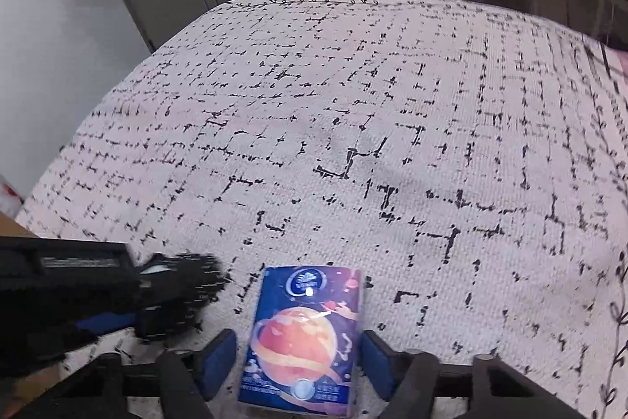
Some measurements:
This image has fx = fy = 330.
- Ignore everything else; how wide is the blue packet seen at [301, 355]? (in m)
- It's about 0.045 m across.
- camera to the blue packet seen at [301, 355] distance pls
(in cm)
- The depth is 12.8 cm.
